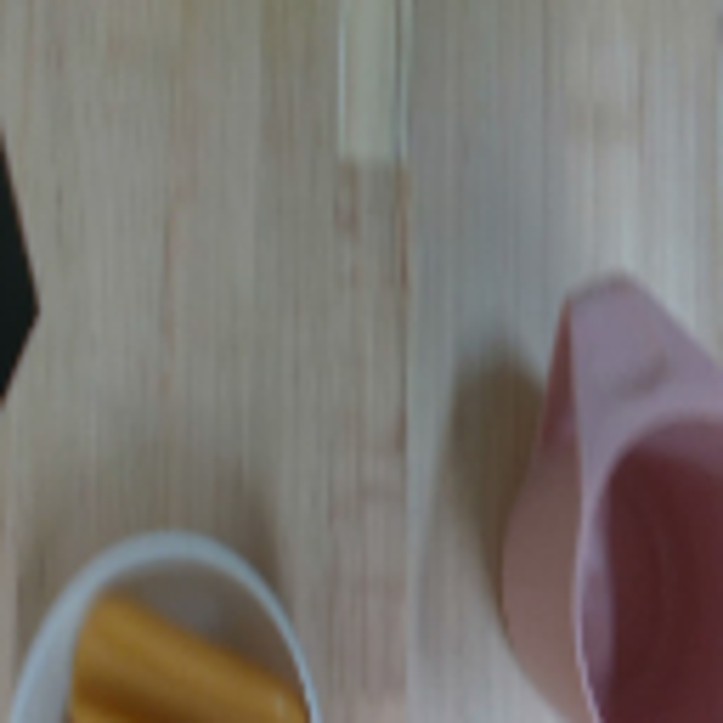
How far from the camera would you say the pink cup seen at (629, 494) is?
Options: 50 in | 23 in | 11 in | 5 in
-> 11 in
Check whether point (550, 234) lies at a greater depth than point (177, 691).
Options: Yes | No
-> Yes
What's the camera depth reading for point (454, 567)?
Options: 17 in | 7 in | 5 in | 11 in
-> 11 in
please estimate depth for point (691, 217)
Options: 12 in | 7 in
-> 12 in
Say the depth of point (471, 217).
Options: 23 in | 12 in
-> 12 in
